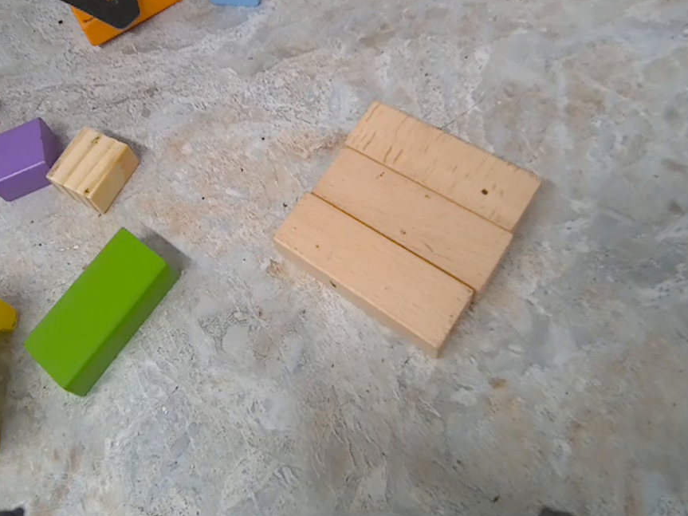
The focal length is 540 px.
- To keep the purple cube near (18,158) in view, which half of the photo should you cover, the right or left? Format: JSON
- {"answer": "right"}
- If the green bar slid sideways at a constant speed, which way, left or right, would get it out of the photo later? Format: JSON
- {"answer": "right"}
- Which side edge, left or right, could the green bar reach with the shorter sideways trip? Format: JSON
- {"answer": "left"}
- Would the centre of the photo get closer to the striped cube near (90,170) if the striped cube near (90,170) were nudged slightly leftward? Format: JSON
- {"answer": "no"}
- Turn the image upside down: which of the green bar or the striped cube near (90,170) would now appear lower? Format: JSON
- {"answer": "the striped cube"}
